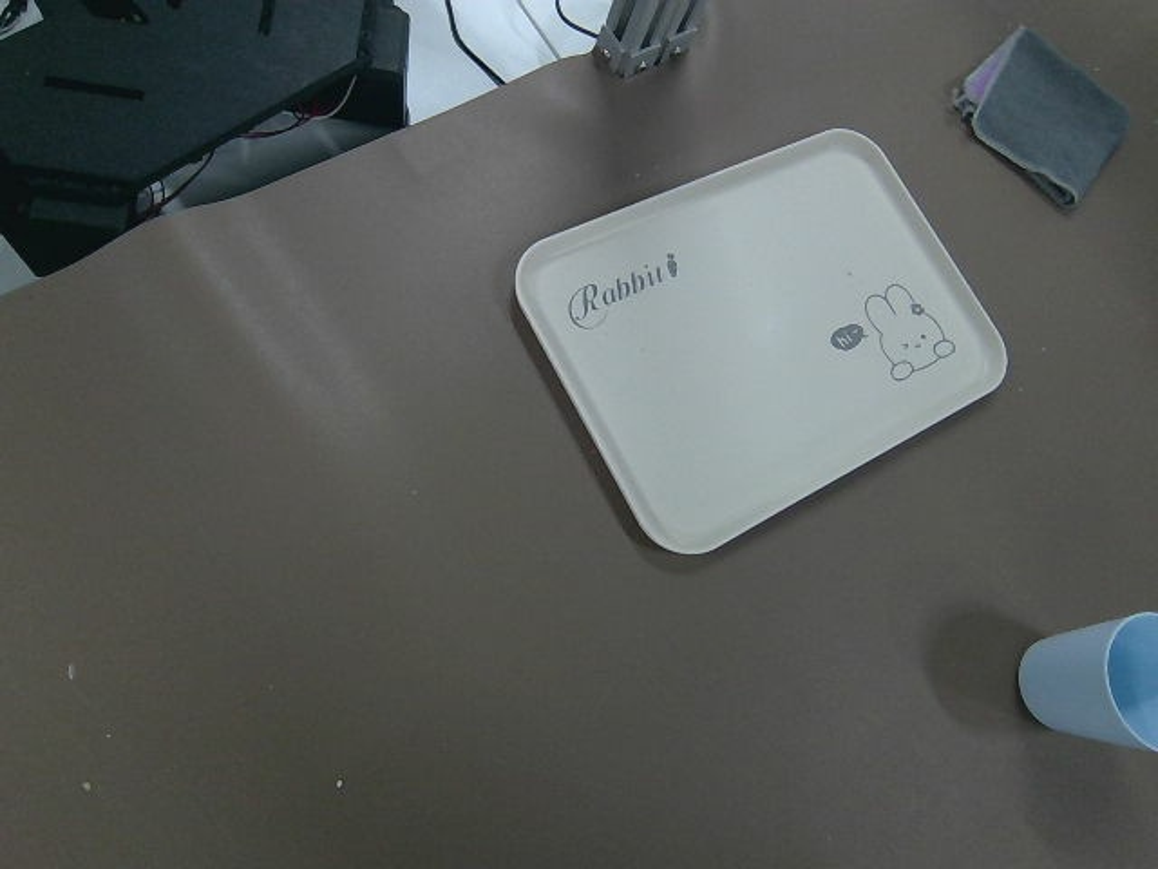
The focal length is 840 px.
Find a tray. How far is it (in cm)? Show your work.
Location: (749, 330)
Endpoints: (684, 186), (844, 474)
Size in the image = sqrt((844 - 684)^2 + (474 - 186)^2) = 329 px
Real size: about 22.3 cm
Depth = focal length * real size / size in the image = 840 * 22.3 / 329 = 56.9 cm
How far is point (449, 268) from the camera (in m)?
0.524
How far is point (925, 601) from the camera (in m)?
0.534
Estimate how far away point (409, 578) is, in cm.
46.5
